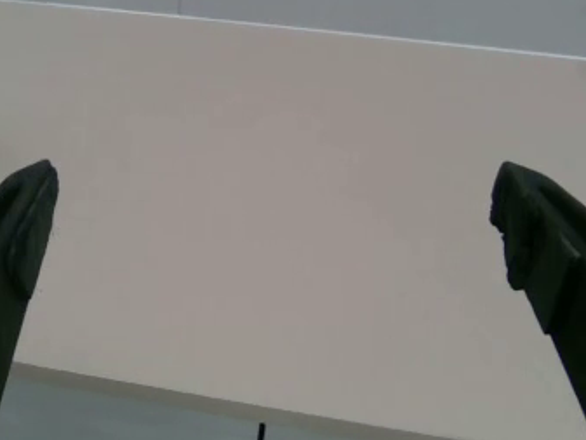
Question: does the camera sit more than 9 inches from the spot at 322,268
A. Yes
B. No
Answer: A

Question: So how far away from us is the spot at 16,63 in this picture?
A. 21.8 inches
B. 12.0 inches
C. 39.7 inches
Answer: A

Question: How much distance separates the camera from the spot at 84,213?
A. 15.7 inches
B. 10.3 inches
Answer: A

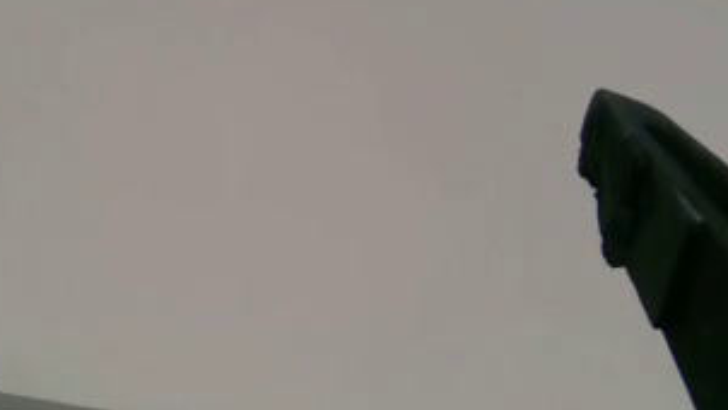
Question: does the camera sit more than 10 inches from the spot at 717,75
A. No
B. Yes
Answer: B

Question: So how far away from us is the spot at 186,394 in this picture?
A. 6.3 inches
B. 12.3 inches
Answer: B

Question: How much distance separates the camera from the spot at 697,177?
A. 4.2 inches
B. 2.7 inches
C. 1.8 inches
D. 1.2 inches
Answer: A

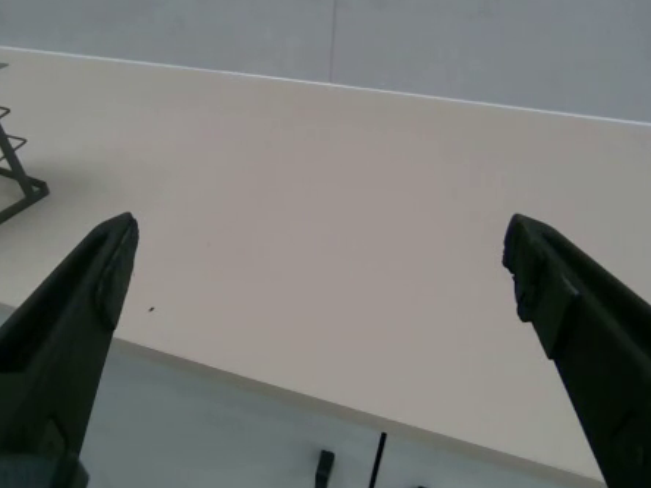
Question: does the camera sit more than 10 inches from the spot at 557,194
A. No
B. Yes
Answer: B

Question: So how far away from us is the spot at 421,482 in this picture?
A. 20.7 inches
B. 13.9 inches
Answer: B

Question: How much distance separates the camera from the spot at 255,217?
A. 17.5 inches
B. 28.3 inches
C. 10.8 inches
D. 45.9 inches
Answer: A

